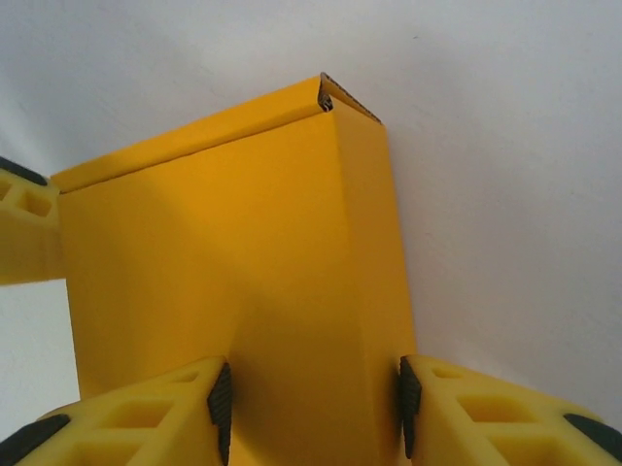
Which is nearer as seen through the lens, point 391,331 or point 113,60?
point 391,331

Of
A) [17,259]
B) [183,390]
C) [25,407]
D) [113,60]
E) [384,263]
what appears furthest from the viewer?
[25,407]

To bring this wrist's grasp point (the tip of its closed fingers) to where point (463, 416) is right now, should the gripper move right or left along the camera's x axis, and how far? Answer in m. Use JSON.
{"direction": "right", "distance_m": 0.024}

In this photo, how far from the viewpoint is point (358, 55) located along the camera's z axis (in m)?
0.12

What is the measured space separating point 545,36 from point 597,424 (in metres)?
0.09

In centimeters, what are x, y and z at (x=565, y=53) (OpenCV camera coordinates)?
(6.2, -4.4, 9.2)

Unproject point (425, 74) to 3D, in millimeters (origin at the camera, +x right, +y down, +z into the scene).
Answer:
(32, -45, 107)

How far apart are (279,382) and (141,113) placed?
128 millimetres

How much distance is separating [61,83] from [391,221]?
0.578ft

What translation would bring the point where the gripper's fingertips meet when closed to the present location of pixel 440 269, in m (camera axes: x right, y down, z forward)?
(0.035, -0.025, 0.014)

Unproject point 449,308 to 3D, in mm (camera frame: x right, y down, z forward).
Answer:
(38, 21, 107)

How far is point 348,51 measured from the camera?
117mm

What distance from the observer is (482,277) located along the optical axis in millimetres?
103

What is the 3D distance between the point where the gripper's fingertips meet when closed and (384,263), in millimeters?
32

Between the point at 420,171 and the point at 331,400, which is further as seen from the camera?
the point at 420,171

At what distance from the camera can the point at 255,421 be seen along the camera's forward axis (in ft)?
0.30

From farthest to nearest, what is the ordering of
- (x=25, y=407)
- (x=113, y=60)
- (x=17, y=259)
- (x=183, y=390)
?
(x=25, y=407)
(x=113, y=60)
(x=17, y=259)
(x=183, y=390)

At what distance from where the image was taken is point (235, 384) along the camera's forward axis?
0.303 ft

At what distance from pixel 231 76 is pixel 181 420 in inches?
4.53

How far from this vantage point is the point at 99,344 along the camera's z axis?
0.382ft

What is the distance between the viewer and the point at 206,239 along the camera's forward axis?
95 mm

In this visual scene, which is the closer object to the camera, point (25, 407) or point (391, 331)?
point (391, 331)

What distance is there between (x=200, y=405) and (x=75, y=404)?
2.3 cm

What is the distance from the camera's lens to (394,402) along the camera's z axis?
0.09 meters

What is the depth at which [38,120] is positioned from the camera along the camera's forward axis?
0.626 feet

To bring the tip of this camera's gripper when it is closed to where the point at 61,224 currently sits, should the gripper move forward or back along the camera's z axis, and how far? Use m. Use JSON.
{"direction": "forward", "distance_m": 0.029}

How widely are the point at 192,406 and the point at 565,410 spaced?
0.07 m
